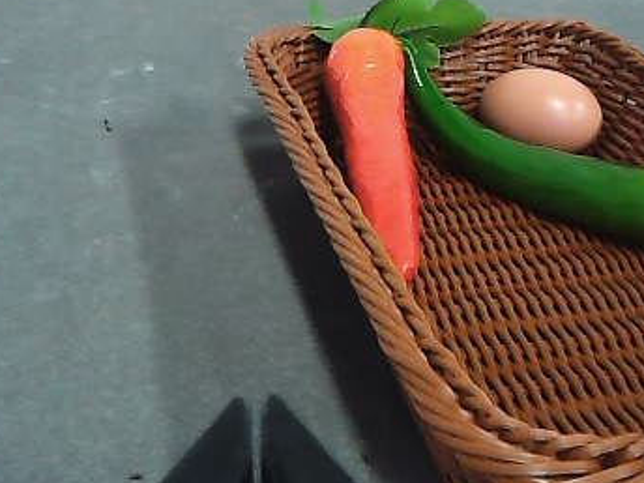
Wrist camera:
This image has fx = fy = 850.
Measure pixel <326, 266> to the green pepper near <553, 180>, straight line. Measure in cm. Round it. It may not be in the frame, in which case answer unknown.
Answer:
11cm.
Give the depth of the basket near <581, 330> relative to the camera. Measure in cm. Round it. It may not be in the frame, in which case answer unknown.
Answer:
33cm.
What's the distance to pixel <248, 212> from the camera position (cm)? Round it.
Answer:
40cm.
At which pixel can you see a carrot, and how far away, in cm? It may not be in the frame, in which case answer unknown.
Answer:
<379, 141>, 37cm
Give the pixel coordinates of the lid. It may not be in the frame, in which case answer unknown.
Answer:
unknown
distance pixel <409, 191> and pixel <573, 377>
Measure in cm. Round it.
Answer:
10cm.
